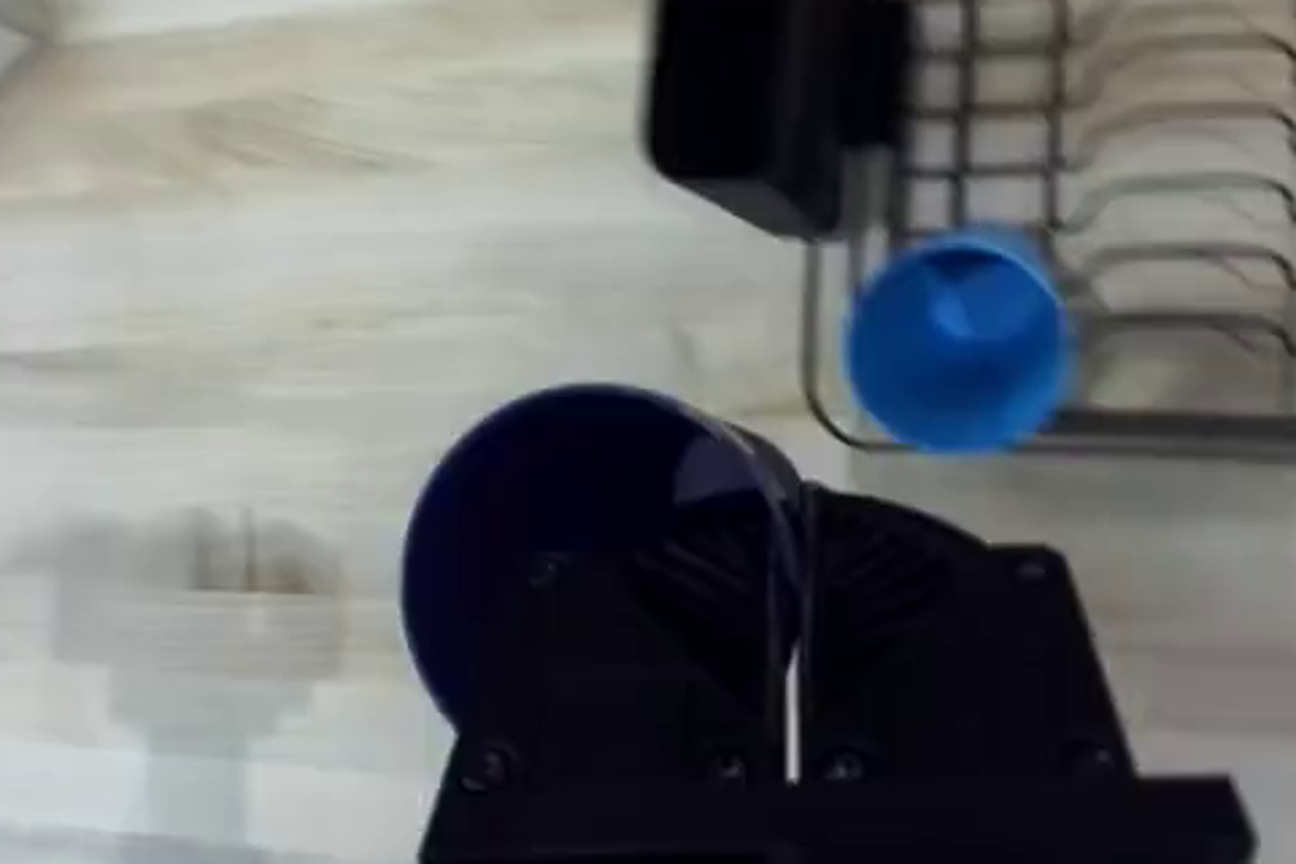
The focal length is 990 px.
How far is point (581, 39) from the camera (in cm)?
50.5
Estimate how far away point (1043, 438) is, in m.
0.436
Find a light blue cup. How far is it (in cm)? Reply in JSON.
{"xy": [959, 322], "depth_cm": 43.6}
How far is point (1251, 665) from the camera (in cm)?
41.1
